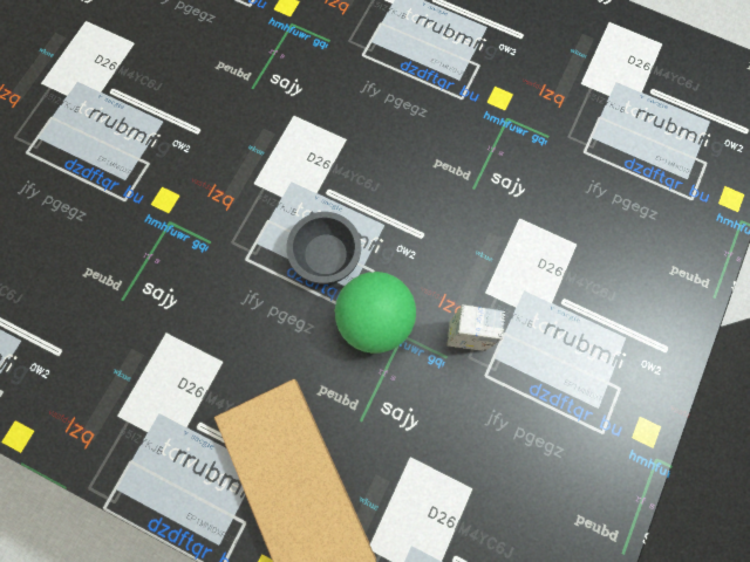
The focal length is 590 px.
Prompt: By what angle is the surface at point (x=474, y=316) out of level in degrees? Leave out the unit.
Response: 0

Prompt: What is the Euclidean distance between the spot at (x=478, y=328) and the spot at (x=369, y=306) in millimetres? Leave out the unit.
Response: 72

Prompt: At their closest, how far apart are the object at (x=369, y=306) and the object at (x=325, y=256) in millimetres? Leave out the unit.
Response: 8

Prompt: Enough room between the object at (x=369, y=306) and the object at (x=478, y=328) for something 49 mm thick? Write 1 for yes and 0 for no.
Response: 0

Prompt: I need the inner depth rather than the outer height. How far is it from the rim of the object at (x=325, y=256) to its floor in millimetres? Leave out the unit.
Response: 19

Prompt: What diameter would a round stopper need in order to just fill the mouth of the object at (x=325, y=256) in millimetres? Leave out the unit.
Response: 45

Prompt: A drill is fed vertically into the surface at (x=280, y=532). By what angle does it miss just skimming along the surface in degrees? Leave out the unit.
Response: 90

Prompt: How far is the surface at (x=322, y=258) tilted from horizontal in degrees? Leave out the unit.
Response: 0

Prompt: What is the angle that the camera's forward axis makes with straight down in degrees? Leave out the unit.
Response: 14

